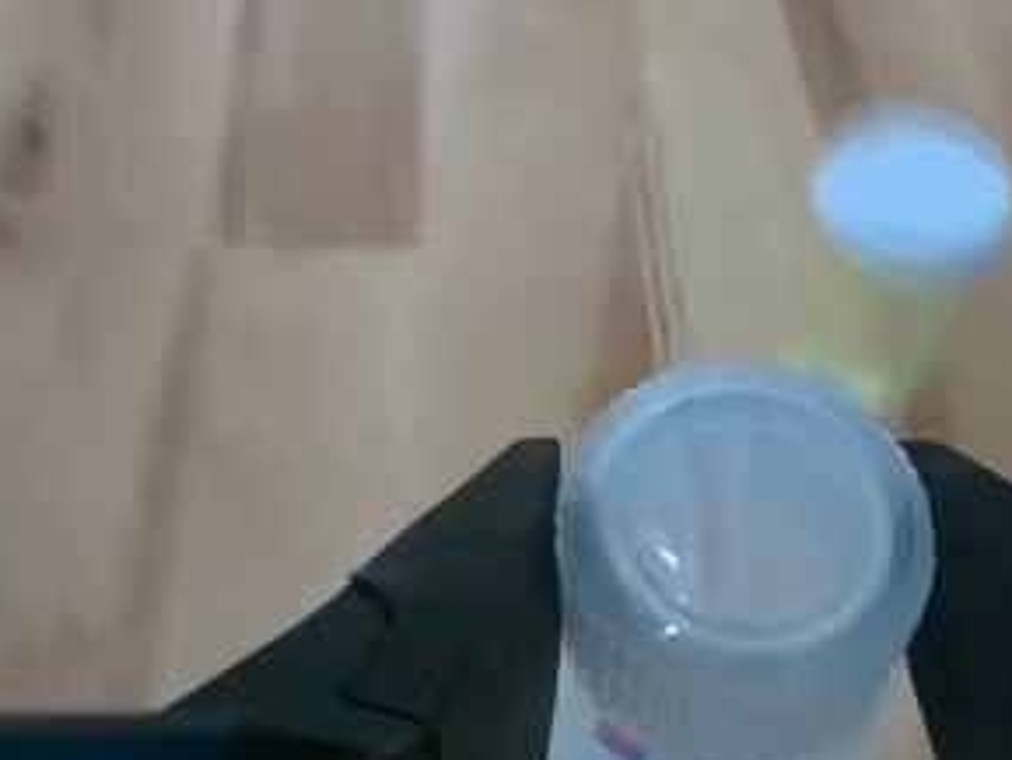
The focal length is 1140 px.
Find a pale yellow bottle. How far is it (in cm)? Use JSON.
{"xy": [912, 197], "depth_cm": 15.6}
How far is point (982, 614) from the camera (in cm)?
8.4
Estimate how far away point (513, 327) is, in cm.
21.3
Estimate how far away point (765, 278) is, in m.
0.226
